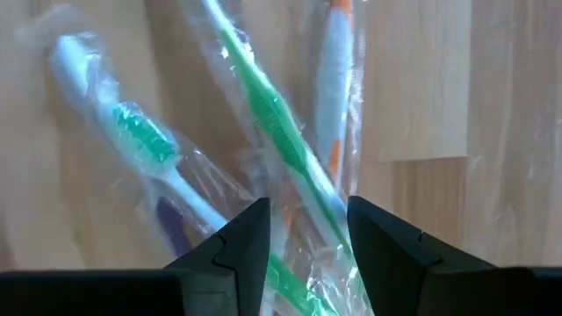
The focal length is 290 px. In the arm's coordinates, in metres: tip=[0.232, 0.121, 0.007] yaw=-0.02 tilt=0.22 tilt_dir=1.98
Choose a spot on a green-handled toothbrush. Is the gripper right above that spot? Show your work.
Green-handled toothbrush: at (279, 124)
Where the gripper would land: (314, 196)
Error right in the image ≈ -0.015 m
Error up in the image ≈ 0.031 m
Image right, in the arm's axes = (cos(yaw), sin(yaw)) = (cos(-0.02), sin(-0.02)) = (1.000, -0.020)
Image up, in the arm's axes = (-sin(yaw), cos(yaw)) = (0.020, 1.000)
Move = error right × image right + error up × image up = -0.015 × (1.000, -0.020) + 0.031 × (0.020, 1.000) = (-0.014, 0.031) m
New position = tip + move = (0.232, 0.121) + (-0.014, 0.031) = (0.218, 0.152) m
Distance to move = √((-0.014)² + 0.031²) = 0.034 m
Lined up (within 0.02 m)? 0.034 ≥ 0.02, so no
